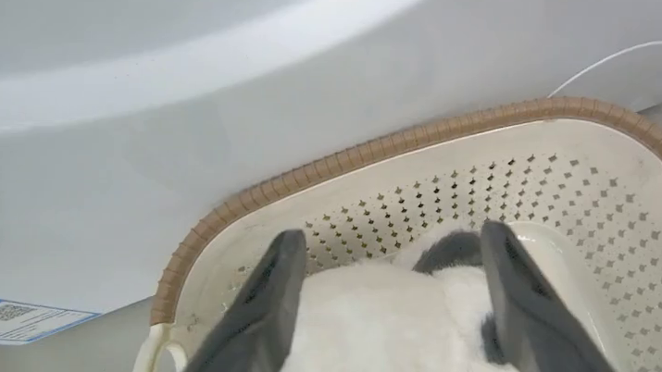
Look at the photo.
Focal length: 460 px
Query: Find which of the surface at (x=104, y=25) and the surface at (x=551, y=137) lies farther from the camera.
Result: surface at (x=551, y=137)
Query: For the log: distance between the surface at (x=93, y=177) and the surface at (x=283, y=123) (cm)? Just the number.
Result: 9.3
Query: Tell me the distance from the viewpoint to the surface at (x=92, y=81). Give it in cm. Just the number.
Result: 19.4
